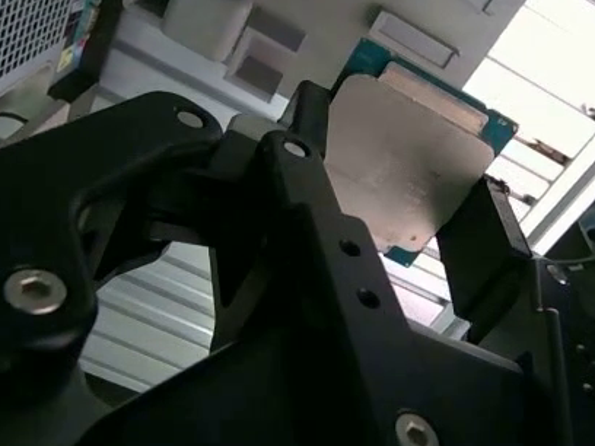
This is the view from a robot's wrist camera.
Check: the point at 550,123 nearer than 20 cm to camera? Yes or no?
No.

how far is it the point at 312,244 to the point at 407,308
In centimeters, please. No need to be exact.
43 cm.

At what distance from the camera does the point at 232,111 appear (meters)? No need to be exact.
0.41 m.

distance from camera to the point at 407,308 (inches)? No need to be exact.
19 in.

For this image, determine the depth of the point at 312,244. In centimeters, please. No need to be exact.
8 cm.

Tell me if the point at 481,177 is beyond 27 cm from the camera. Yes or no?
No.

